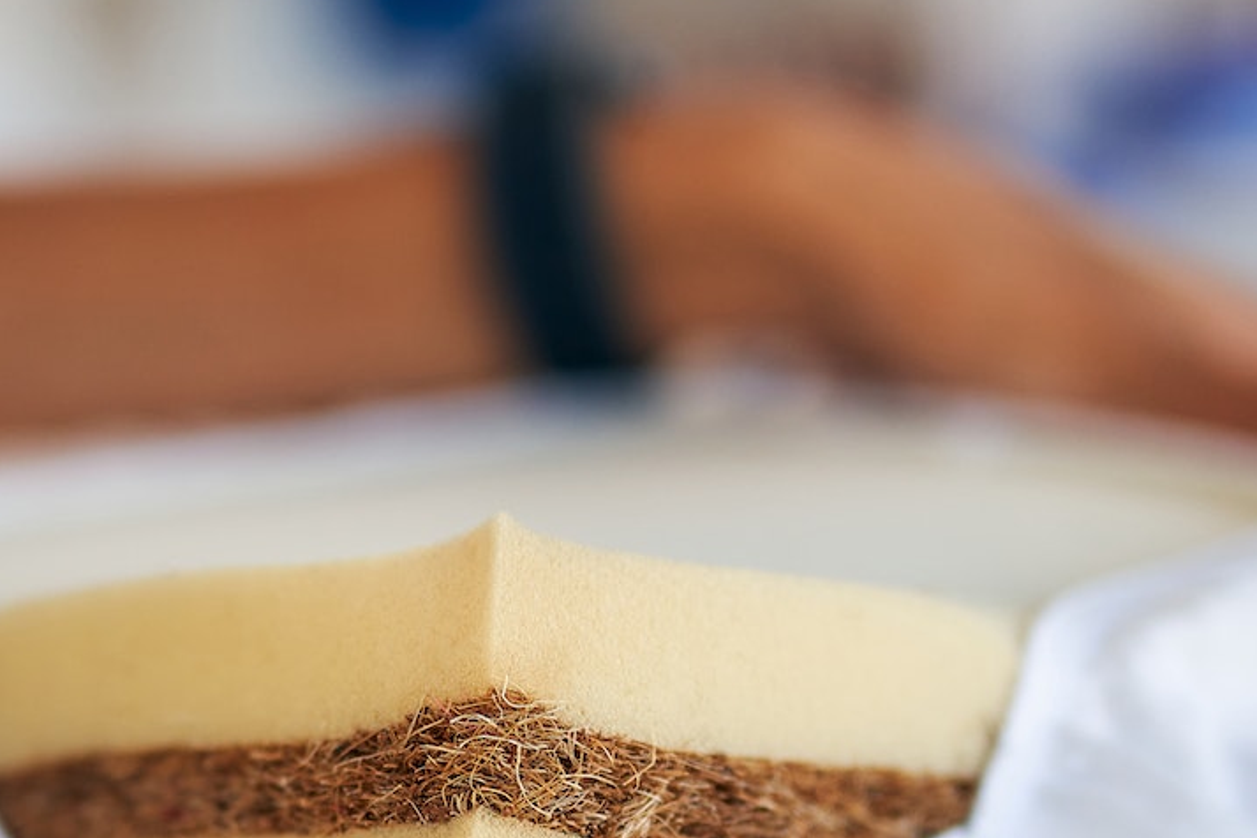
The real width of the black wristband is roughly 2.8 centimetres.
The cut-away mattress cross-section lies at roughly 46.3 centimetres from the camera.
From one end to the other, the black wristband is roughly 7.0 centimetres.
